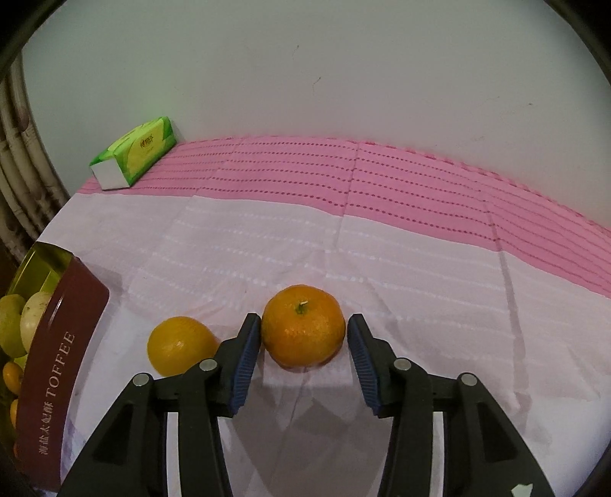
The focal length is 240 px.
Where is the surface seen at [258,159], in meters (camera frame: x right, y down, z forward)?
(-0.053, -0.117, 0.252)

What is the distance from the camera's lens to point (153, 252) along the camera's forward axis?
17.2 cm

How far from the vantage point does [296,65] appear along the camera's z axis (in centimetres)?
20.7

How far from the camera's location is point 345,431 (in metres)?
0.090

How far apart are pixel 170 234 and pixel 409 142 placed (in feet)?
0.915

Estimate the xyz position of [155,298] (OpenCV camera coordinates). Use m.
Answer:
(-0.106, 0.027, 0.143)

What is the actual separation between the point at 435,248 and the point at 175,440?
0.210 meters

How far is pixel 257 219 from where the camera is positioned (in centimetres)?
18.5

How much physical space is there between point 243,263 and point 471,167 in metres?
0.286

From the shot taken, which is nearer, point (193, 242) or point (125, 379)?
point (125, 379)

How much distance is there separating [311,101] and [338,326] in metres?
0.263

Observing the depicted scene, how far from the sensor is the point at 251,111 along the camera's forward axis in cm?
26.9

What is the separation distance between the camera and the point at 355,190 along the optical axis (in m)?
0.201

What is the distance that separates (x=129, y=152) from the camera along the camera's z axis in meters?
0.240

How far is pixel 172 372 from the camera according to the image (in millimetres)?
90

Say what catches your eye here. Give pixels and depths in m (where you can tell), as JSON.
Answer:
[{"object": "orange mandarin", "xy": [303, 330], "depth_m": 0.094}, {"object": "tin", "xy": [57, 363]}, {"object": "yellower mandarin", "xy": [178, 343], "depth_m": 0.092}]

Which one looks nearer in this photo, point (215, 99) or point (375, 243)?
point (375, 243)

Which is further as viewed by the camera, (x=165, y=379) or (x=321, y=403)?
(x=321, y=403)
